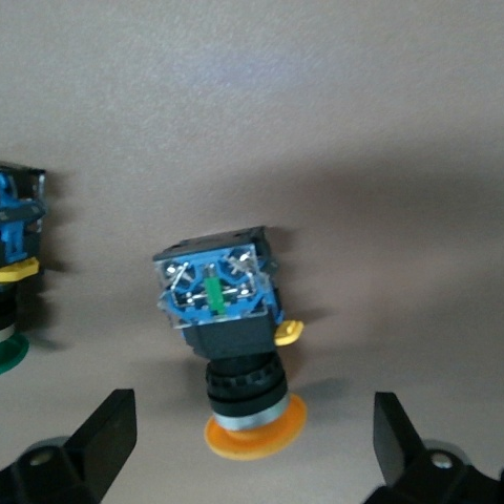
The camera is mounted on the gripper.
For pointing at the yellow button near (235, 348), the required shift in the wrist image is up.
The estimated depth of the yellow button near (235, 348) from the camera is 13.4 cm.
The side-to-side move that centers the gripper on the yellow button near (235, 348) is 0.6 cm left.
